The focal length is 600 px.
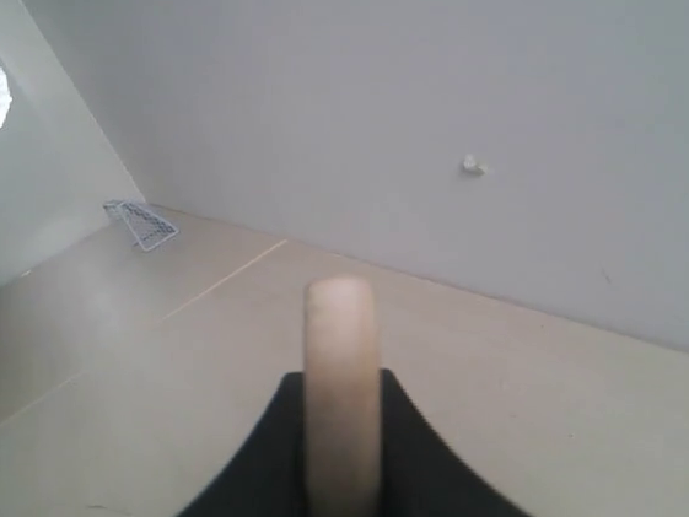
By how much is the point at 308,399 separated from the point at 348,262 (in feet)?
2.137

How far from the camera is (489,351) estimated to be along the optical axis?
454 mm

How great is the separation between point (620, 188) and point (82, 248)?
1.803 metres

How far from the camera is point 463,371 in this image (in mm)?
447

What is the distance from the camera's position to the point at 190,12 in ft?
2.468

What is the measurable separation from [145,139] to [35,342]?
617 mm

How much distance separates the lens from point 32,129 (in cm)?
202.1

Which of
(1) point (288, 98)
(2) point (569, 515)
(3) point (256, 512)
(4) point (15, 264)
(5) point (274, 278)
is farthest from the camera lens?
(4) point (15, 264)

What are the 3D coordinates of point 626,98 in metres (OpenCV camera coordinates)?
(0.139, -0.079, 0.303)

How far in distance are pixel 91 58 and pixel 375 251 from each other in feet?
3.954

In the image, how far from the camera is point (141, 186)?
207.1 centimetres

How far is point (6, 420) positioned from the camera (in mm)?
809

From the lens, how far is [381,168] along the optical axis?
55.8 cm

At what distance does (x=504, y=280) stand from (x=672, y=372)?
151 mm

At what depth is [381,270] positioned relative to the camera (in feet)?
2.205

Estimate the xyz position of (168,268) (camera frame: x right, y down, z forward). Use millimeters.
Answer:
(-332, 19, 1137)

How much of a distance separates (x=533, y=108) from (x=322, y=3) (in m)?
0.218

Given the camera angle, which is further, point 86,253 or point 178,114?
point 86,253

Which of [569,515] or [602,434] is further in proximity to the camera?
[602,434]

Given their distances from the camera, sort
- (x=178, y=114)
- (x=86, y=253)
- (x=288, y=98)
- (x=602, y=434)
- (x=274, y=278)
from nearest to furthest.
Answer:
(x=602, y=434), (x=288, y=98), (x=274, y=278), (x=178, y=114), (x=86, y=253)

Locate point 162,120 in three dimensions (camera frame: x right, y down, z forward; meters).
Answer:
(-0.374, -0.283, 1.235)

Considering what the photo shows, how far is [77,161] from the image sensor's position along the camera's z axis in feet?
6.900

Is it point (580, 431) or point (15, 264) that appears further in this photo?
point (15, 264)
